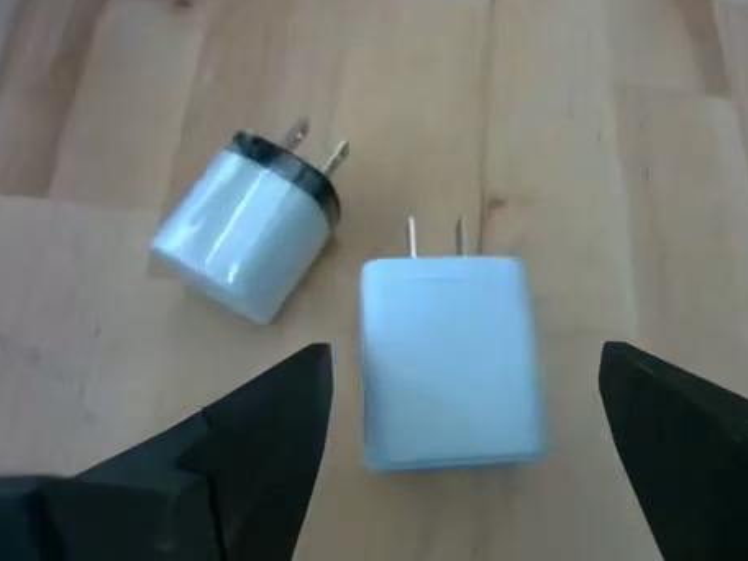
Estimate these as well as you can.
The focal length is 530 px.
- As viewed from the wrist camera, by how much is the white charger at pixel x=451, y=374 above or below the gripper's line?
- down 1 mm
- How much distance separates the camera from the white charger at pixel x=451, y=374?
- 107 mm
- teleop check: sideways distance from claw to the white charger at pixel x=451, y=374?
- left 4 mm
